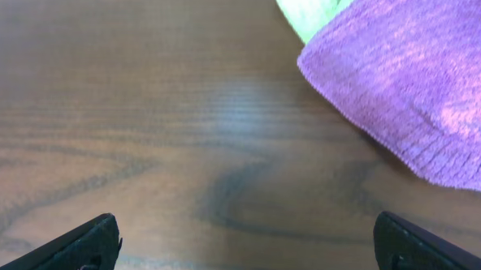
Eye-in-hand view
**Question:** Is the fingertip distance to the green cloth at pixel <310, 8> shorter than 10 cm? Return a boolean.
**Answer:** false

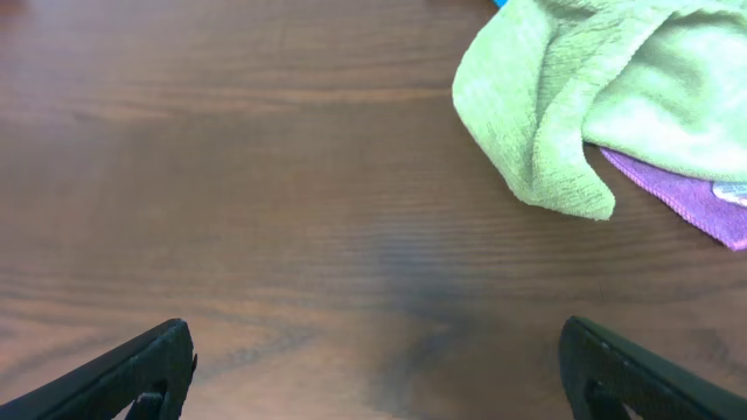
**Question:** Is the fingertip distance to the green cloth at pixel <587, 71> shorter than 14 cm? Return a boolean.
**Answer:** false

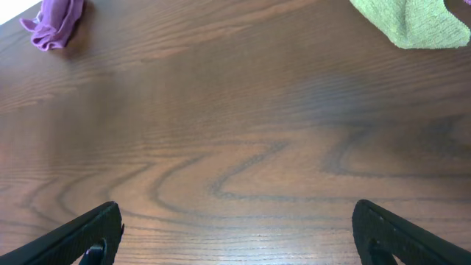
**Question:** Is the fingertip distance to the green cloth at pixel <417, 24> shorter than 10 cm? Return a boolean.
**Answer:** false

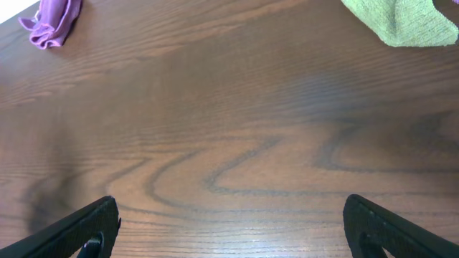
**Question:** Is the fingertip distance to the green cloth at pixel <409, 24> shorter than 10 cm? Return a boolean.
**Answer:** false

